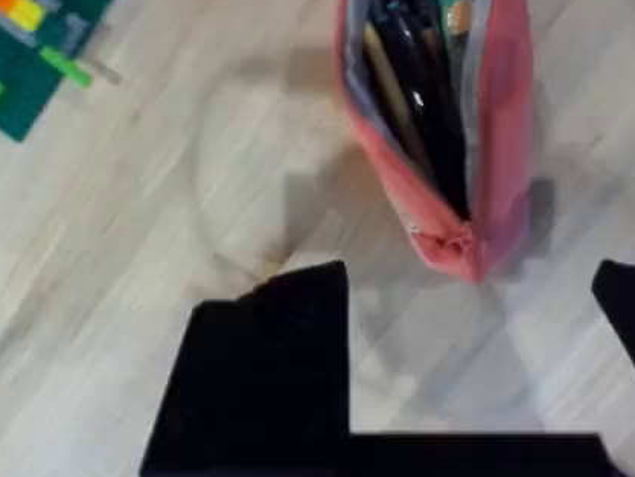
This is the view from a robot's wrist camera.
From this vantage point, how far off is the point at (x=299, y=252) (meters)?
About 0.409 m from the camera.
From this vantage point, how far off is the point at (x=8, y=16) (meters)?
About 0.335 m from the camera.
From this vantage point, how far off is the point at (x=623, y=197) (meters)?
About 0.387 m from the camera.
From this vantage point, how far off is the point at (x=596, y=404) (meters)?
About 0.414 m from the camera.
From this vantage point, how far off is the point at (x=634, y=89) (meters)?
About 0.374 m from the camera.
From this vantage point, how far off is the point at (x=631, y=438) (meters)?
About 0.416 m from the camera.
